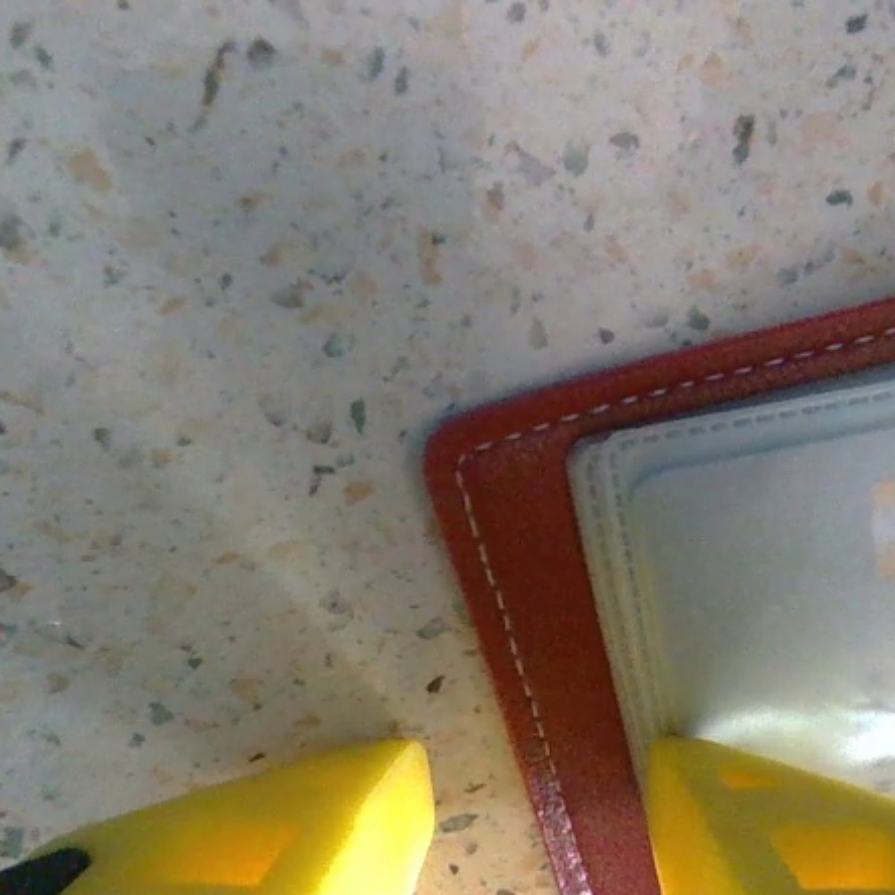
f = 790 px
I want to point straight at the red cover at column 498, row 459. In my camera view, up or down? up
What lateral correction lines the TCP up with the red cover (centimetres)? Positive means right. -0.4
